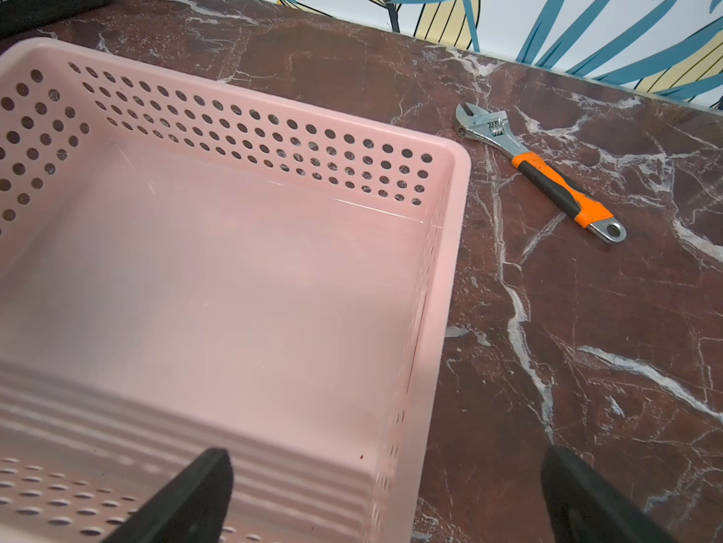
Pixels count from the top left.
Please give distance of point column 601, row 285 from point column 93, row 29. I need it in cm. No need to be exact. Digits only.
60
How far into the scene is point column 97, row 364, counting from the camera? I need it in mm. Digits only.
247
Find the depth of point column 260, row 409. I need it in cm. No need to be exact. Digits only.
23
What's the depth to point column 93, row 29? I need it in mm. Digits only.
408
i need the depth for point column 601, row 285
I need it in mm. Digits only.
276
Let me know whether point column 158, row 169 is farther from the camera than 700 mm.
no
